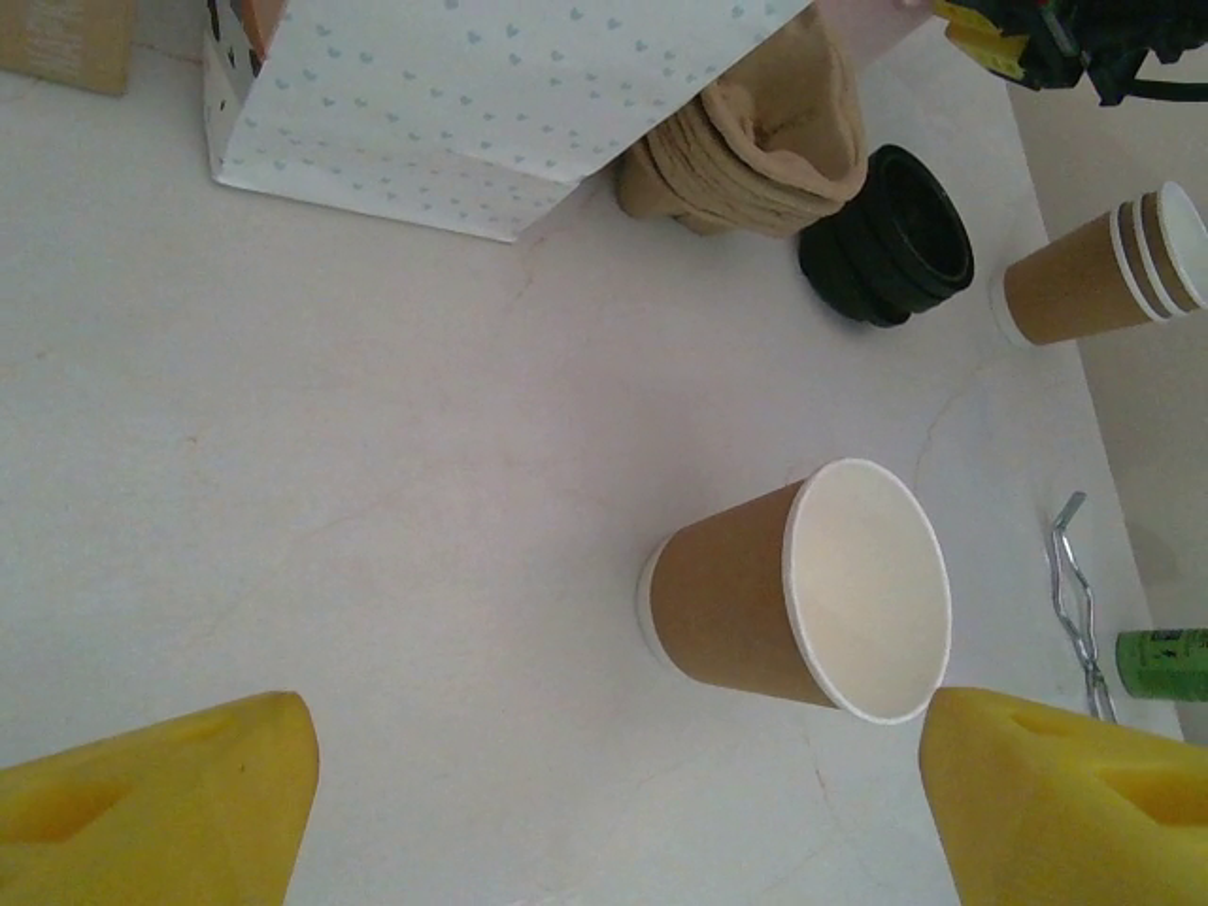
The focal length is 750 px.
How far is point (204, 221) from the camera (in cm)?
23.6
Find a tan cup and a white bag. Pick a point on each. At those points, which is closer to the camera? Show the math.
Tan cup: at (816, 565), depth ≈ 30.1 cm
White bag: at (450, 114), depth ≈ 21.8 cm
Depths: 21.8 < 30.1
Answer: white bag
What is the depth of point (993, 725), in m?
0.078
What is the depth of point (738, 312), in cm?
38.0
